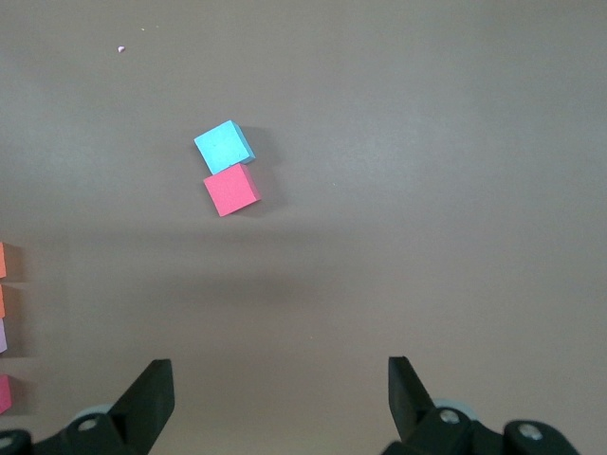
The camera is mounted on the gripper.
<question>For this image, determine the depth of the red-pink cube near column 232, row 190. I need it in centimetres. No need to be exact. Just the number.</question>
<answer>53</answer>
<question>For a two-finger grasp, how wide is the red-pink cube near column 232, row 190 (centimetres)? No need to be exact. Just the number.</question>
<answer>6</answer>
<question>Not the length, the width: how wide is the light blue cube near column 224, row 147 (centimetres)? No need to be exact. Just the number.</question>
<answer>6</answer>
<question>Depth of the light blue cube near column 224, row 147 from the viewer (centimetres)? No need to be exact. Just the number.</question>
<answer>53</answer>
